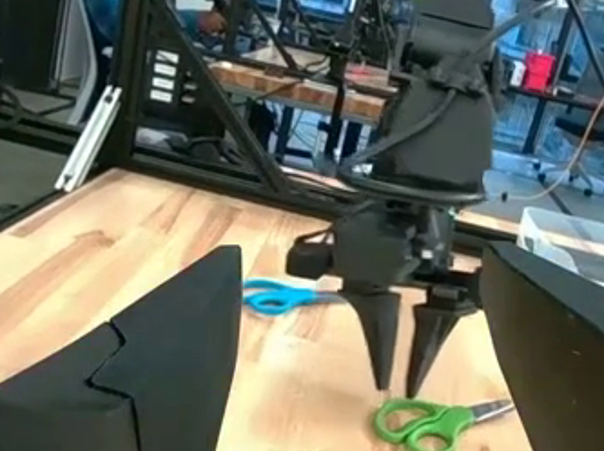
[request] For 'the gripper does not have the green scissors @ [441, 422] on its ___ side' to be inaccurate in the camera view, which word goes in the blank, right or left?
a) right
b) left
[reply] a
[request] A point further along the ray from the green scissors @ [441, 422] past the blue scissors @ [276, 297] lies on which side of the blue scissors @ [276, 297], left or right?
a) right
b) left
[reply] b
